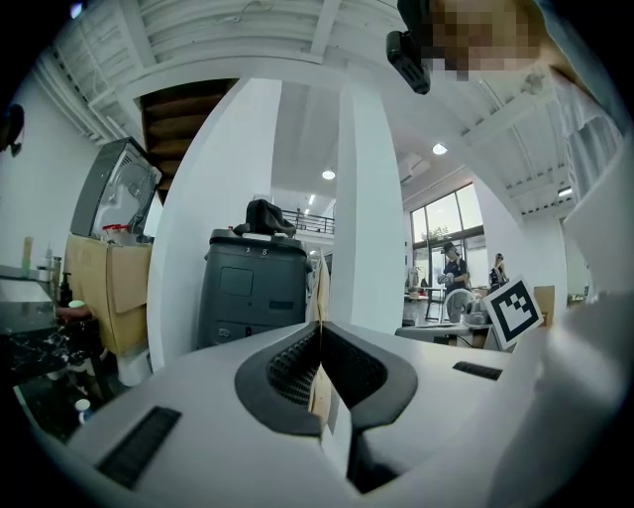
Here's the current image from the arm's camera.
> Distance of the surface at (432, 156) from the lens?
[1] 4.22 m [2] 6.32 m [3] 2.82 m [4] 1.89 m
1
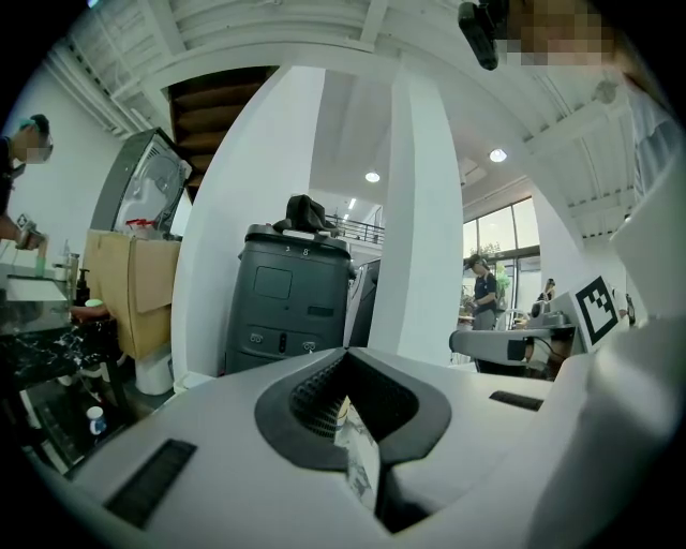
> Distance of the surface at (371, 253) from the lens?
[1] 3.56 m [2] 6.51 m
2
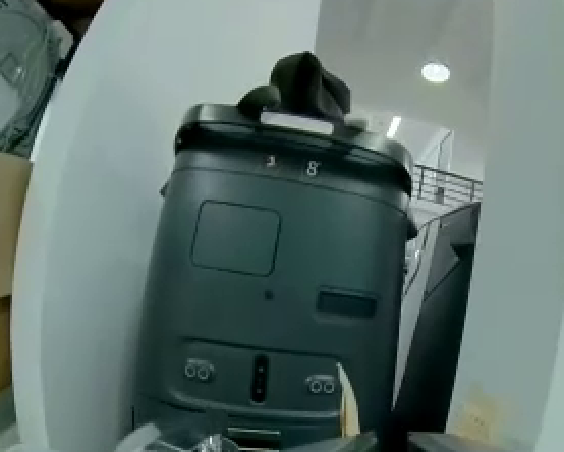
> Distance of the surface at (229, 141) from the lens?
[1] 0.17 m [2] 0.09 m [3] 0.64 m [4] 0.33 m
3
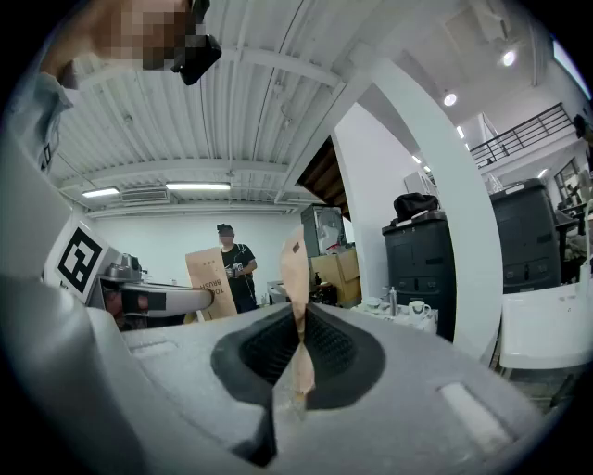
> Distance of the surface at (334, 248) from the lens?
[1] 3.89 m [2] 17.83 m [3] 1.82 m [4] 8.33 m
3
